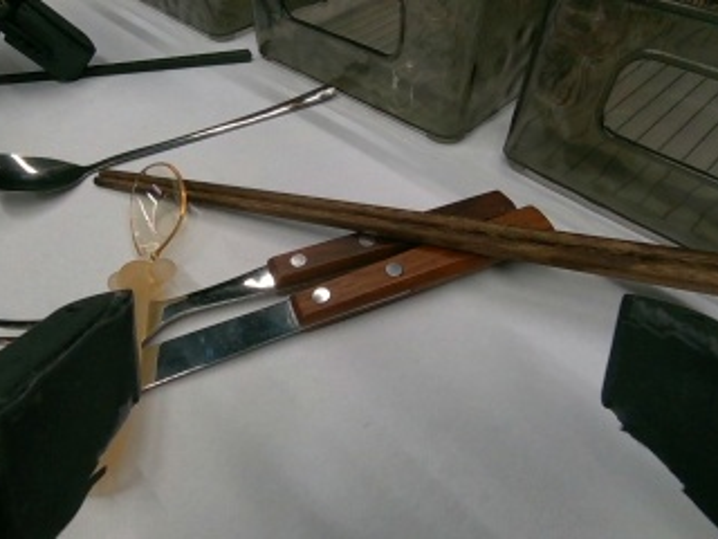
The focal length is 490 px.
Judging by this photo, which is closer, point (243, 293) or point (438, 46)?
point (243, 293)

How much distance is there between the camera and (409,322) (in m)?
0.168

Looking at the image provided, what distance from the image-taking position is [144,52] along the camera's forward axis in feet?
1.001

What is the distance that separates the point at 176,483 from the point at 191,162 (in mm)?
149

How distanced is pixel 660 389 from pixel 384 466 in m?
0.081

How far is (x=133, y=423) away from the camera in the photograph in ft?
0.472

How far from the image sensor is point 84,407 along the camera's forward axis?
66 mm

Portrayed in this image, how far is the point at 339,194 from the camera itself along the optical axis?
0.211 meters

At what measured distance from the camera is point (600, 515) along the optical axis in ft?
0.424

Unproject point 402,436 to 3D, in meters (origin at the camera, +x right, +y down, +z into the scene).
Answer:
(0.012, 0.048, 0.142)

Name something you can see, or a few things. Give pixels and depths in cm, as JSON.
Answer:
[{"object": "wooden-handled fork", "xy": [216, 295], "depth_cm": 17.1}]

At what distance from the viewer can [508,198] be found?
19.4 centimetres

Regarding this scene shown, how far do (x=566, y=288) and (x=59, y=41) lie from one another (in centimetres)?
29.2

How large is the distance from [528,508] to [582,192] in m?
0.128

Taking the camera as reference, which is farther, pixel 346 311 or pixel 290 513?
pixel 346 311

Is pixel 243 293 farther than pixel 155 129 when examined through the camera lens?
No

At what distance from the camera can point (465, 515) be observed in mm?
129

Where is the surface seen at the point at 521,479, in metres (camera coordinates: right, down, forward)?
(0.044, 0.057, 0.135)
